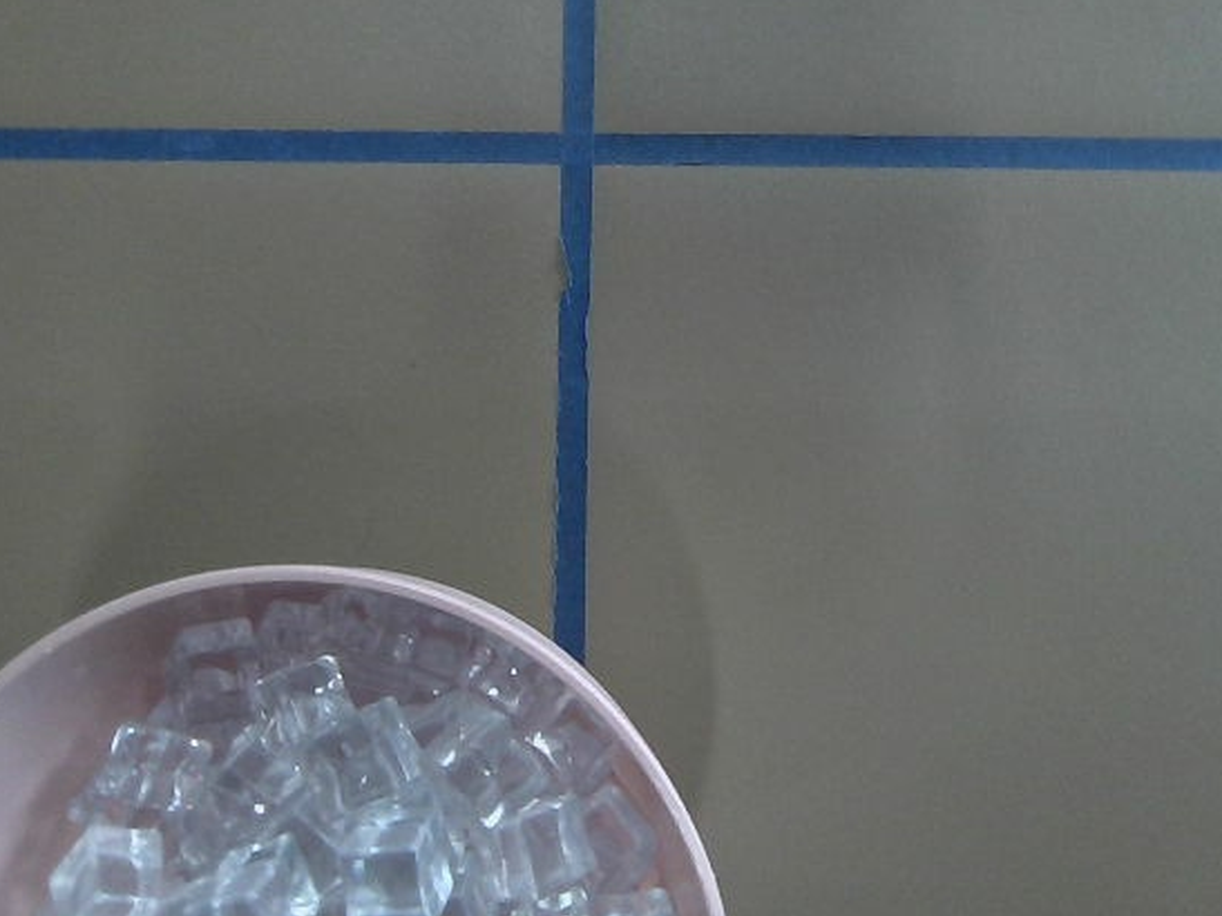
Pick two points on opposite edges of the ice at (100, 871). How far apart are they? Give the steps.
Actual size ≈ 2.8 cm
Opposite edges: (54, 871), (161, 871)
Size in the image = 161 - 54 = 107 px
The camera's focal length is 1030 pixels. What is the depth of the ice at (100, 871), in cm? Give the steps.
Depth = focal length × actual size / size in the image = 1030 × 2.8 / 107 = 27.0 cm
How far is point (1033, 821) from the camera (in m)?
0.327
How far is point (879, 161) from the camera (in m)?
0.329
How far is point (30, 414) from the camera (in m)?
0.332
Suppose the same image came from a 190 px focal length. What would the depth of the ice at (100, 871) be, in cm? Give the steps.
Depth = focal length × actual size / size in the image = 190 × 2.8 / 107 = 5.0 cm
